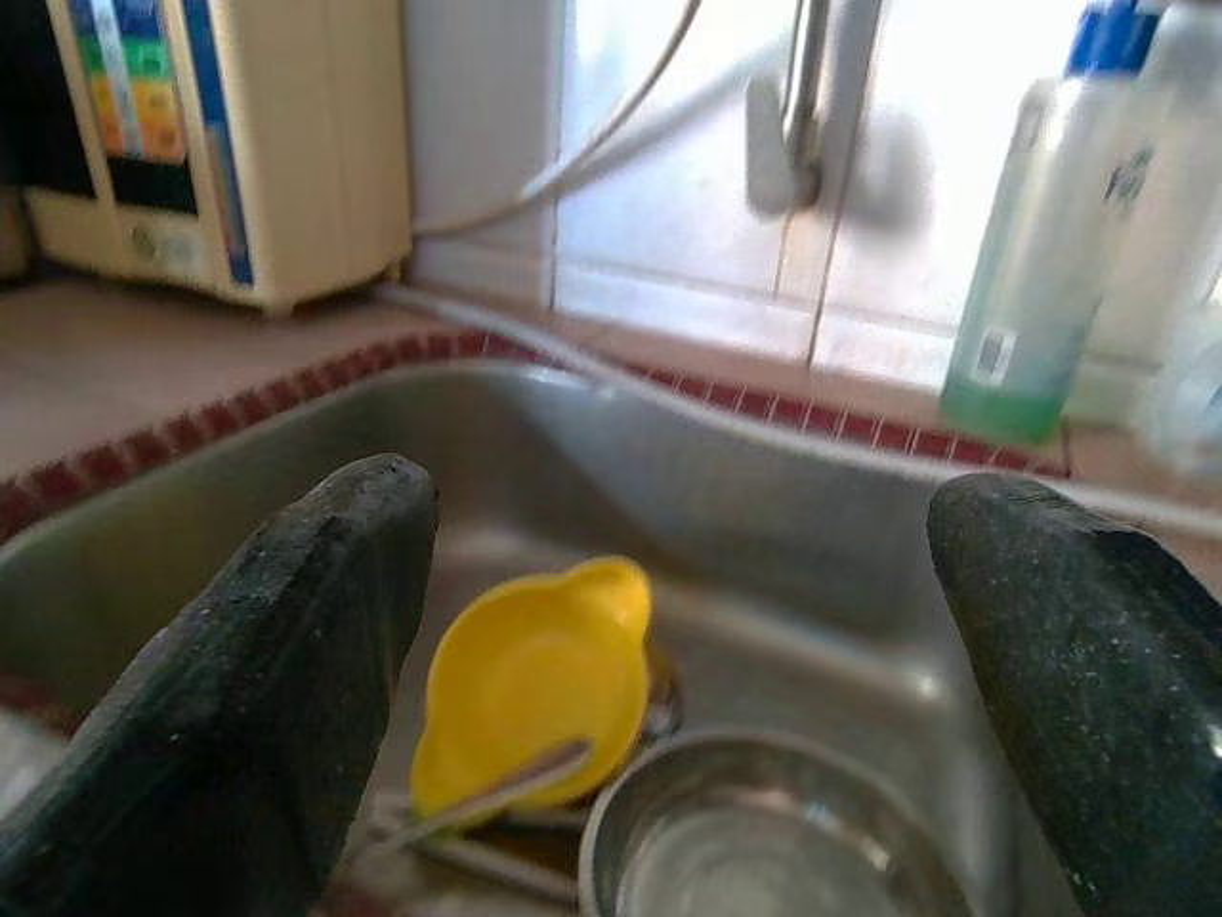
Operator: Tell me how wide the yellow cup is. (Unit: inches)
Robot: 4.2 in
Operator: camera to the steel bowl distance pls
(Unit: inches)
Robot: 13.3 in
